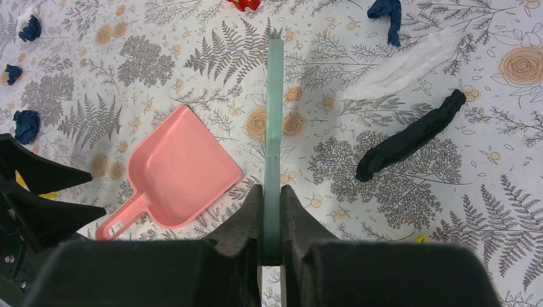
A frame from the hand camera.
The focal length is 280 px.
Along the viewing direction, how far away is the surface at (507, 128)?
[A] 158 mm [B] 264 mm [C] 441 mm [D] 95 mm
[B] 264 mm
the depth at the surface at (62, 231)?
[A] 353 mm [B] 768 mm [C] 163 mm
[A] 353 mm
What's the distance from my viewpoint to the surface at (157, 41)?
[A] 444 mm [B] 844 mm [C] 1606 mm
[A] 444 mm
